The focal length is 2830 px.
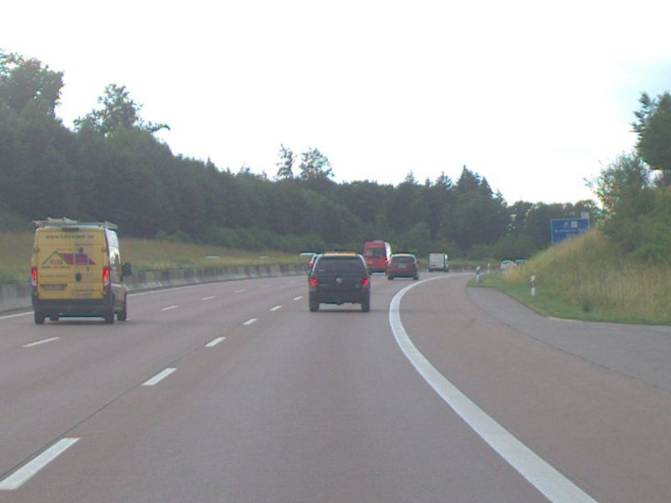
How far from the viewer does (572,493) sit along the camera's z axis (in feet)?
63.7

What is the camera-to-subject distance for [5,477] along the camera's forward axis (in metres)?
20.8

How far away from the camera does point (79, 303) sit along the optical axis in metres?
70.2

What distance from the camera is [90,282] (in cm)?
7014
